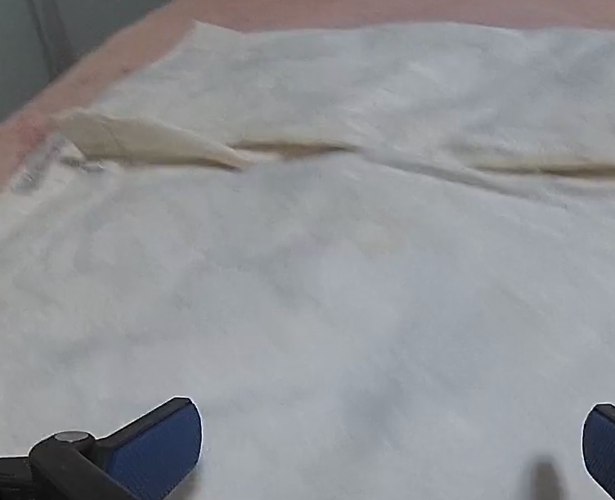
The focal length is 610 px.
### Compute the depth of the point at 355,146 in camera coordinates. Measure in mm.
I'd estimate 272 mm.

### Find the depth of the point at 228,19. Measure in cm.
Estimated at 46.6 cm.

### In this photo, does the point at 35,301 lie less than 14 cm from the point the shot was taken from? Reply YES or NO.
NO.

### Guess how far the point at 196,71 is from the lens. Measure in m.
Roughly 0.372 m from the viewpoint.

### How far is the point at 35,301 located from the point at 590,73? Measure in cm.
Looks like 27.5 cm.

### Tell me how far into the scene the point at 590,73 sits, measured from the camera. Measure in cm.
26.7 cm.

